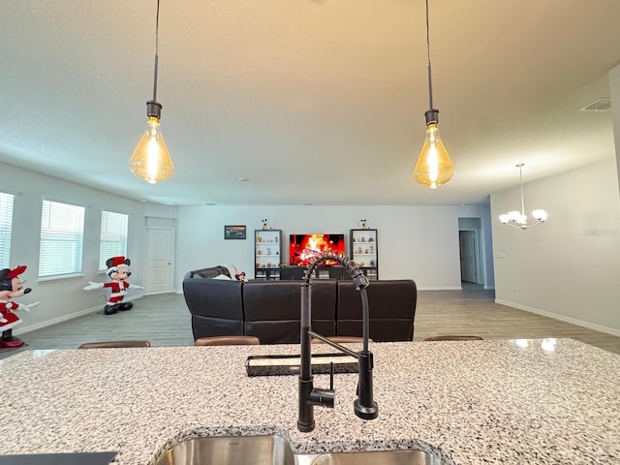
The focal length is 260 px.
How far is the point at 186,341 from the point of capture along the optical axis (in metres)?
3.61

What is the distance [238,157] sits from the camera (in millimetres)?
3578

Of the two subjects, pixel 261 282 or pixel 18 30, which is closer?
pixel 18 30

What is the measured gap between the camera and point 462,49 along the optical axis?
65.7 inches

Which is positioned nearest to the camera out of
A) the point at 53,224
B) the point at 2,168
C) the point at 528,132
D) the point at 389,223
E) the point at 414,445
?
the point at 414,445

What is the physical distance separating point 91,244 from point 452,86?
6.49 meters

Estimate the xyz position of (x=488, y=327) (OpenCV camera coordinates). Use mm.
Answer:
(2850, 1522, 4211)

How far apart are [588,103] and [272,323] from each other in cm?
368

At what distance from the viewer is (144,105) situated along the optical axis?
2264 millimetres

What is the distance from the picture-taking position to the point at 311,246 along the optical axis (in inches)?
298

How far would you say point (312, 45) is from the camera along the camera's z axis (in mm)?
1630

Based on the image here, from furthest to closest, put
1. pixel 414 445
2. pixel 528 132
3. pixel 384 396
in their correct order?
pixel 528 132, pixel 384 396, pixel 414 445

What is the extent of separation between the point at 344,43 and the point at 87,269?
20.0 feet

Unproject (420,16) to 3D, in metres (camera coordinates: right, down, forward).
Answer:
(0.60, -1.17, 1.43)

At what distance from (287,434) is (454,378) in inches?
25.1

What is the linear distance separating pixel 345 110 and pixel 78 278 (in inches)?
225

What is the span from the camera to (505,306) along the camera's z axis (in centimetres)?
558

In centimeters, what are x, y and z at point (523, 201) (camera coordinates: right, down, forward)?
(430, -61, 531)

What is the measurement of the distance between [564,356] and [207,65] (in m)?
2.54

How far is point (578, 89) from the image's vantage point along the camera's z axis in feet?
6.82

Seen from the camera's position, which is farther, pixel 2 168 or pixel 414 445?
pixel 2 168

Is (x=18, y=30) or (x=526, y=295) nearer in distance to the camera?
(x=18, y=30)

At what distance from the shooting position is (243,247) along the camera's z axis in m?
7.71
